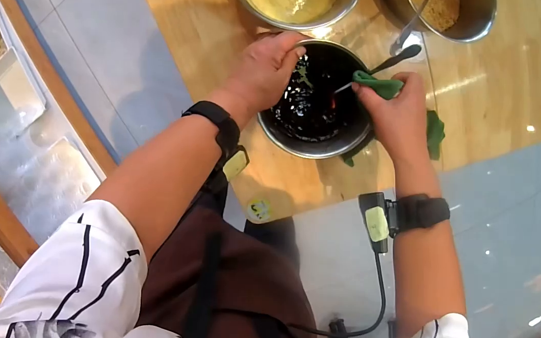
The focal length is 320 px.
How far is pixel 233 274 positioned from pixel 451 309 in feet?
1.111

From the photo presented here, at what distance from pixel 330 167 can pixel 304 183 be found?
0.179 feet

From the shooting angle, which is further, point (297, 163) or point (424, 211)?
point (297, 163)

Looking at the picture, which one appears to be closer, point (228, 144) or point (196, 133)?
point (196, 133)

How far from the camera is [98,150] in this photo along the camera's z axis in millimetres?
937

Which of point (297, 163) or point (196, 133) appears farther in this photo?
point (297, 163)

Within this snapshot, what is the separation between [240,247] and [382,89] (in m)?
0.404

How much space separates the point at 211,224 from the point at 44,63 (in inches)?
33.43

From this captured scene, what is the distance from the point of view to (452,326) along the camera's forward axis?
243 mm

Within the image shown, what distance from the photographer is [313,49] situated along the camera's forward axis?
447 millimetres

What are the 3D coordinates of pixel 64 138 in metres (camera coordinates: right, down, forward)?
(-0.633, -0.115, 0.826)

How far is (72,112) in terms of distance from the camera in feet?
2.929

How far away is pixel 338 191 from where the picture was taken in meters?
0.558

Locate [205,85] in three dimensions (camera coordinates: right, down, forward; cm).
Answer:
(-10.0, -13.3, 47.6)

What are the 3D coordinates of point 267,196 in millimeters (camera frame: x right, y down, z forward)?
(-5, 50, 569)

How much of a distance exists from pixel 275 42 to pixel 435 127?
30.6cm

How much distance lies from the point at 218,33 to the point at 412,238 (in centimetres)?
38.4

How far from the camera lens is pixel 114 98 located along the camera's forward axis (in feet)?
3.285

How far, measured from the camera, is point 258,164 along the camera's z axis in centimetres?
53.6

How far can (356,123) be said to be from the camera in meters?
0.453

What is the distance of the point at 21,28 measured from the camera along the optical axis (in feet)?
2.508
